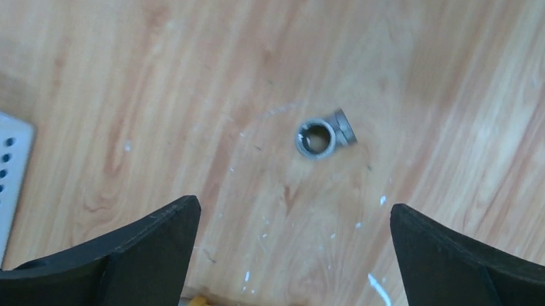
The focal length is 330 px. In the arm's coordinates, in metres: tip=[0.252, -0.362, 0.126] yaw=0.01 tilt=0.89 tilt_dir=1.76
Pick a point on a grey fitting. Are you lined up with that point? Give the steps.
Grey fitting: at (324, 134)
Going straight down, the gripper lands at: (326, 188)
Gap right in the image ~ -0.002 m
Gap up in the image ~ 0.041 m
Image right, in the arm's axes = (cos(yaw), sin(yaw)) = (cos(0.01), sin(0.01)) = (1.000, 0.010)
Image up, in the arm's axes = (-sin(yaw), cos(yaw)) = (-0.010, 1.000)
Move = gap right * image right + gap up * image up = -0.002 * (1.000, 0.010) + 0.041 * (-0.010, 1.000) = (-0.002, 0.041) m
New position = tip + move = (0.252, -0.362) + (-0.002, 0.041) = (0.250, -0.321) m
Distance to move = sqrt((-0.002)**2 + 0.041**2) = 0.041 m
Lined up (within 0.02 m)? 0.041 >= 0.02, so no
